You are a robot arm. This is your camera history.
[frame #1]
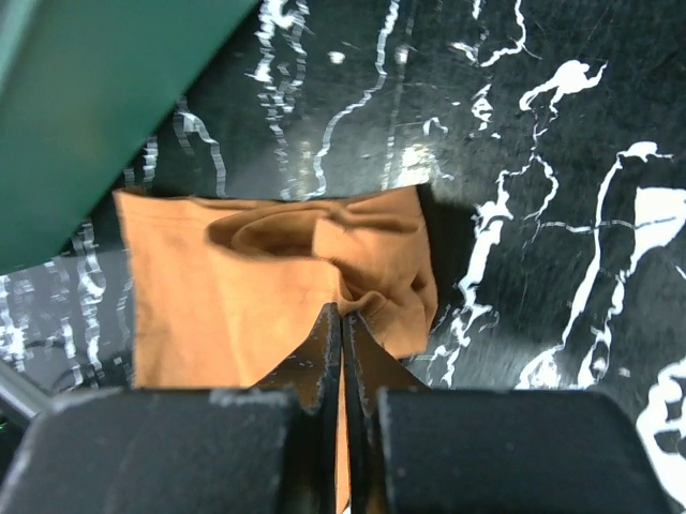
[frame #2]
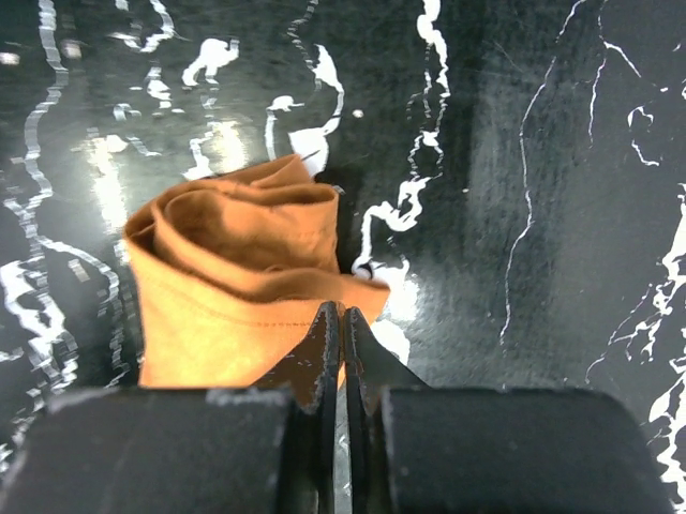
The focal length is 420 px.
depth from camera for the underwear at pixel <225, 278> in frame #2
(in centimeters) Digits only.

14.3

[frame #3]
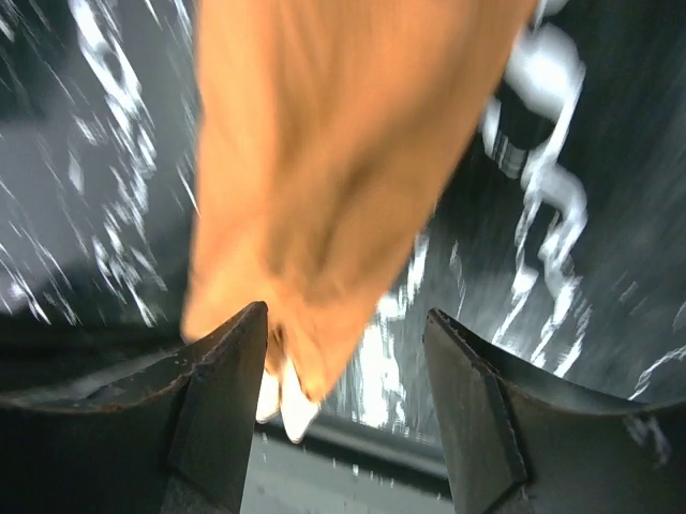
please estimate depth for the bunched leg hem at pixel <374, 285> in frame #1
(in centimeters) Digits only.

14.8

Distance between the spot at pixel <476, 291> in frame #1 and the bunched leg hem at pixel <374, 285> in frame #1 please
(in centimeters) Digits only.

3.9

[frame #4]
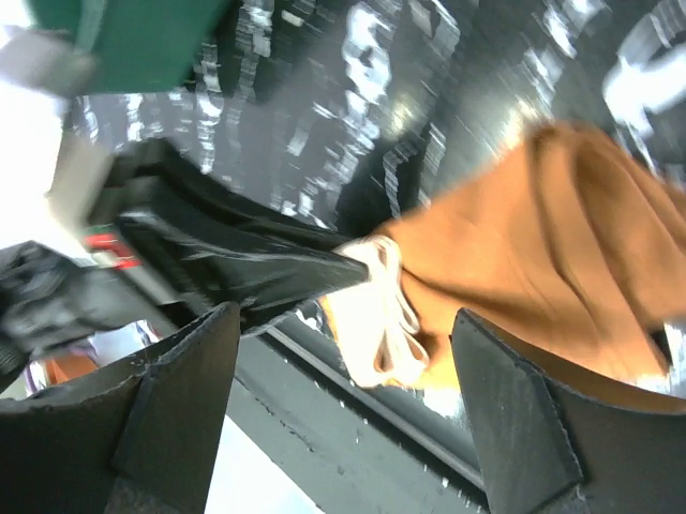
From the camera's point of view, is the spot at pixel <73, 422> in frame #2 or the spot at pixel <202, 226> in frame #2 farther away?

spot at pixel <202, 226> in frame #2

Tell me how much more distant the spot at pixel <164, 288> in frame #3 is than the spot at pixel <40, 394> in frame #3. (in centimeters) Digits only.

8.5

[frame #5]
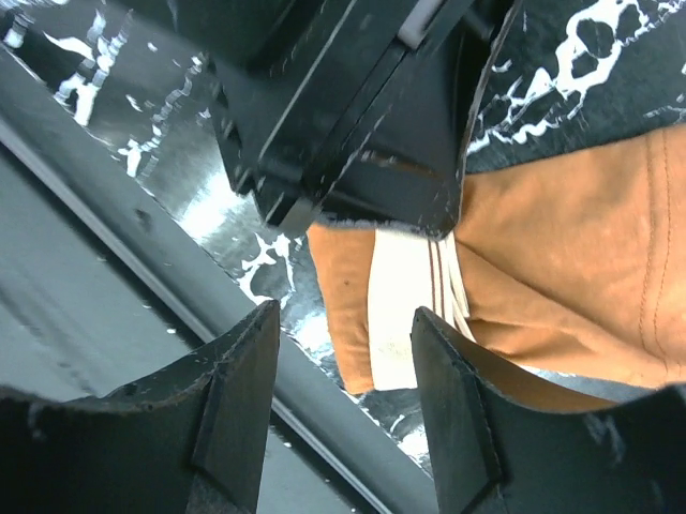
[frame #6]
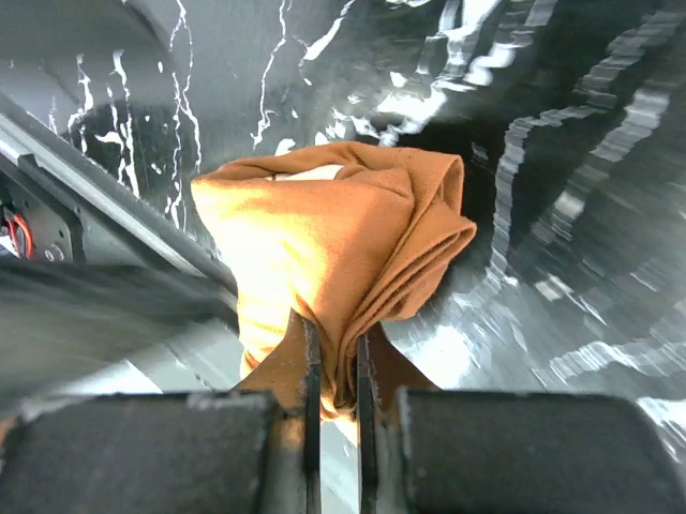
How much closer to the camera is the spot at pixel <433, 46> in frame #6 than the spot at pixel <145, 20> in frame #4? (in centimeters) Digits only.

12.8

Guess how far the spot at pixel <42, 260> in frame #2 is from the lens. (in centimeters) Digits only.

19.3

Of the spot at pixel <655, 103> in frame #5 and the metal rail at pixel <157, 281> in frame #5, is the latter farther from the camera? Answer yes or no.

Yes

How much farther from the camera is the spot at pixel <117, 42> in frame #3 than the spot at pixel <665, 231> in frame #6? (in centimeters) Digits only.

5.3

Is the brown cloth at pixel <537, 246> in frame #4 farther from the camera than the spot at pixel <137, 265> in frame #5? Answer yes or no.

No

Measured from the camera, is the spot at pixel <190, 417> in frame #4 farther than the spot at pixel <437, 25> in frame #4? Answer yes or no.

No

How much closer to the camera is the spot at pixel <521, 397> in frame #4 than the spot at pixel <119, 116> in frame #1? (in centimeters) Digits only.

9.5

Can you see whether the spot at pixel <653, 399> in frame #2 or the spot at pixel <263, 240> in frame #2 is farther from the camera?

spot at pixel <653, 399> in frame #2

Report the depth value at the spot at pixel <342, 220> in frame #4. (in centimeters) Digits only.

25.6

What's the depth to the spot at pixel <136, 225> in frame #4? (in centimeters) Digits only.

16.2

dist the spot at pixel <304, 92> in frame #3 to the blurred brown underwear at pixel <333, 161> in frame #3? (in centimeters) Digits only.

2.5

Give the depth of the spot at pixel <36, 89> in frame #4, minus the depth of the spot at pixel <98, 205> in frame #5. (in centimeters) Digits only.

-8.9

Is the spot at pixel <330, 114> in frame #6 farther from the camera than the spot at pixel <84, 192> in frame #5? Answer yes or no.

No

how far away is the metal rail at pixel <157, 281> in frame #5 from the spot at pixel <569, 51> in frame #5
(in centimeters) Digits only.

21.8

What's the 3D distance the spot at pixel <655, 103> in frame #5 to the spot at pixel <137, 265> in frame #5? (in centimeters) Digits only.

24.6

